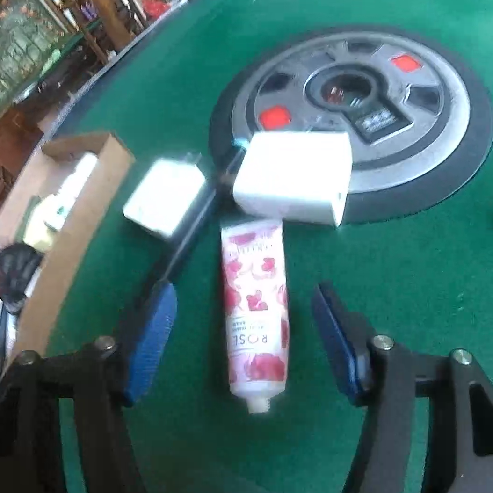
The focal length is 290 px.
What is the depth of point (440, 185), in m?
0.13
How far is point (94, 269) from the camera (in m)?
0.20
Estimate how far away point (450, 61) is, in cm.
16.5
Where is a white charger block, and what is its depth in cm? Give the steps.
Pixel: (292, 175)
Edge pixels: (287, 219), (298, 132)
Apparent size = √((298 − 287)² + (219 − 132)²) = 88 px
True size ≈ 4.6 cm
Distance = focal length × true size / apparent size = 290 × 4.6 / 88 = 15.2 cm
